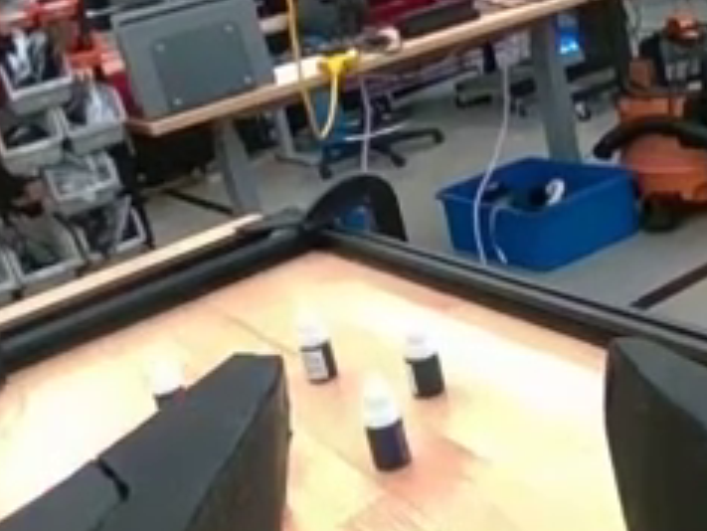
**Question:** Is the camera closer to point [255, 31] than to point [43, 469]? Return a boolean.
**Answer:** false

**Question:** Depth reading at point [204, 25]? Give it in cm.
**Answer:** ~242 cm

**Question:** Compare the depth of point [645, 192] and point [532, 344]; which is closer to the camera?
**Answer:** point [532, 344]

